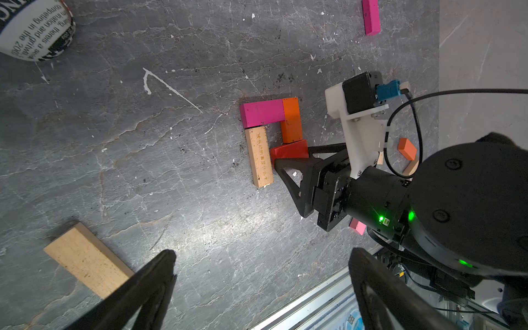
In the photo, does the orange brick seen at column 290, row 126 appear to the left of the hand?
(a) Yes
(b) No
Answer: b
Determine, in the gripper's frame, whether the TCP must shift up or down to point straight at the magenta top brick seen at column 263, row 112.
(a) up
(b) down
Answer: a
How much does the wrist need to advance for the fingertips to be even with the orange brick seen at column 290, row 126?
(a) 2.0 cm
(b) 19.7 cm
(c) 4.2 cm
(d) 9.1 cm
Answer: b
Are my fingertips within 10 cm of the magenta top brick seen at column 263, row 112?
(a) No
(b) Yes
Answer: a
